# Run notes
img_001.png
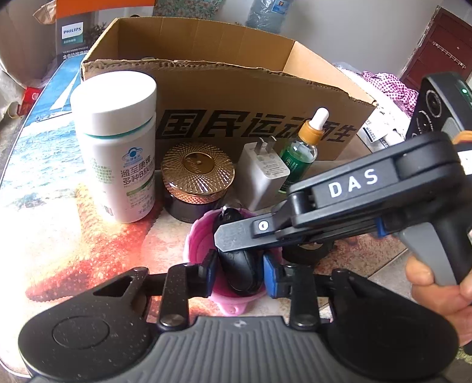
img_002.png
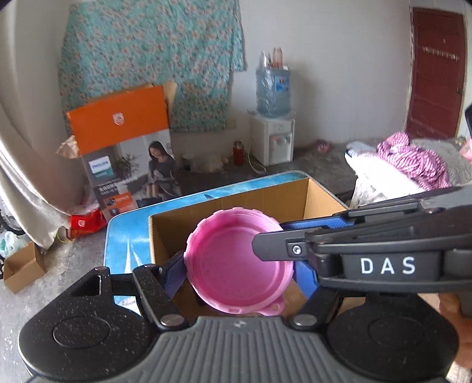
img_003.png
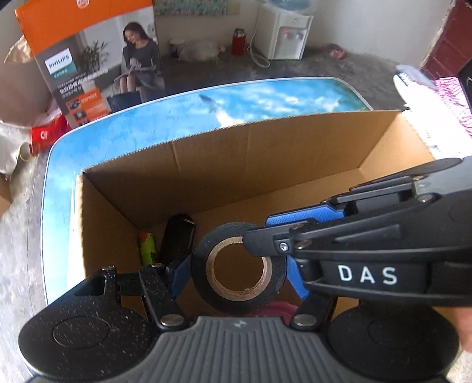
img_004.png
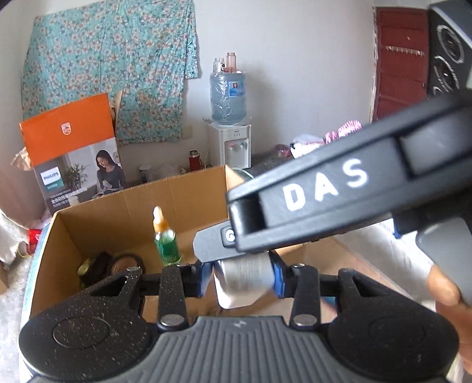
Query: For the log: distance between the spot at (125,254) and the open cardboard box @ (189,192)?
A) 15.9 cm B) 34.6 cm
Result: A
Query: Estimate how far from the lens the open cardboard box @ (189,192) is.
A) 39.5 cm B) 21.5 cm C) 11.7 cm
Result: A
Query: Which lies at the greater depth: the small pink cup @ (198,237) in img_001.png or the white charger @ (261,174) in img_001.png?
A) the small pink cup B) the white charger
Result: B
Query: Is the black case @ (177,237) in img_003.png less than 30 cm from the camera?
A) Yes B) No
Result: A
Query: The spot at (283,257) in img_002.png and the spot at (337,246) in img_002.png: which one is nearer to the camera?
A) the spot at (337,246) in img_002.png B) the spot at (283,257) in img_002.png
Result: A
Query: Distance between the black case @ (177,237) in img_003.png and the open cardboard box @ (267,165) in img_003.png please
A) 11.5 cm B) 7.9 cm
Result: A
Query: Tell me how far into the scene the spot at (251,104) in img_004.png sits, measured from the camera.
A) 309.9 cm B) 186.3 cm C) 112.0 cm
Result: B
